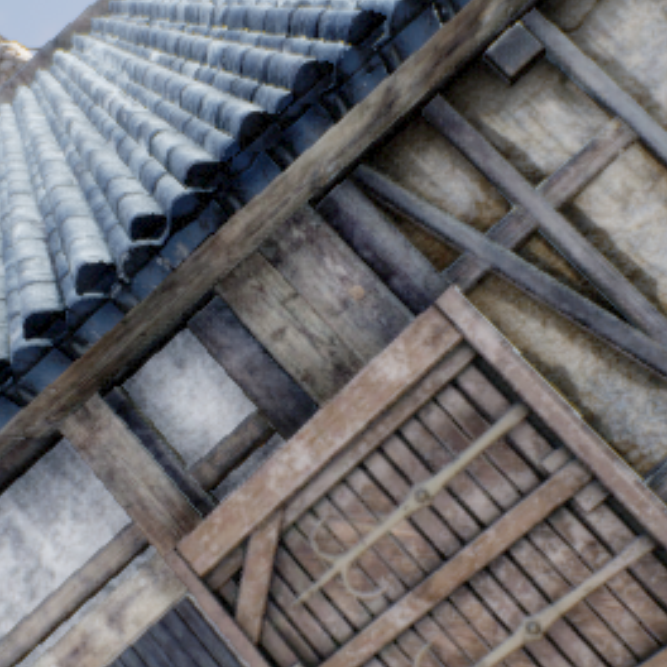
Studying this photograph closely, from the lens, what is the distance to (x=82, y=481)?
2.62m

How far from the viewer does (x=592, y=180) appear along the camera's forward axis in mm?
2635

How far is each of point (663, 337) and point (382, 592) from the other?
1.14 metres

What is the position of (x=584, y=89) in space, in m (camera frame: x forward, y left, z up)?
(2.67, -0.79, 0.77)

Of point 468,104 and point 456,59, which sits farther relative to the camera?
point 468,104

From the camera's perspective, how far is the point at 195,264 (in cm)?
224

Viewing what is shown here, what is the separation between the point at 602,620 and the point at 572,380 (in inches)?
29.3

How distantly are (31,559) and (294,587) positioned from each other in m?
0.93

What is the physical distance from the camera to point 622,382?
2537 millimetres

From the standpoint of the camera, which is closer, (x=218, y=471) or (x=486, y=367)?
(x=486, y=367)

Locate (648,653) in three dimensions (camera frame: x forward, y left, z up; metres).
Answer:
(2.07, -0.79, -0.81)

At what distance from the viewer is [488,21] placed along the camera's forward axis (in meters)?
2.44

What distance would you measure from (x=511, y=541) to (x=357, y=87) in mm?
1257

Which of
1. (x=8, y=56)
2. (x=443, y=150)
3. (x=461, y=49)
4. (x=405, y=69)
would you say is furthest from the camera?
(x=8, y=56)

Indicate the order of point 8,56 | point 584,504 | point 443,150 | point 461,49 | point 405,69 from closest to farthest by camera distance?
point 584,504 < point 405,69 < point 461,49 < point 443,150 < point 8,56

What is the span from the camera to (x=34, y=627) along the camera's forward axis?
2528 millimetres

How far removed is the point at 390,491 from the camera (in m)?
2.24

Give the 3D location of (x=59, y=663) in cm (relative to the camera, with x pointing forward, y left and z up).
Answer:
(251, 89, -107)

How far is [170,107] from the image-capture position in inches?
109

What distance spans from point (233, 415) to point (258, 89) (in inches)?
39.9

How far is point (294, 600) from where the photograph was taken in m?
2.32

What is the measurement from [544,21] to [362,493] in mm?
1621

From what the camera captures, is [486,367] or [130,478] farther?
[130,478]
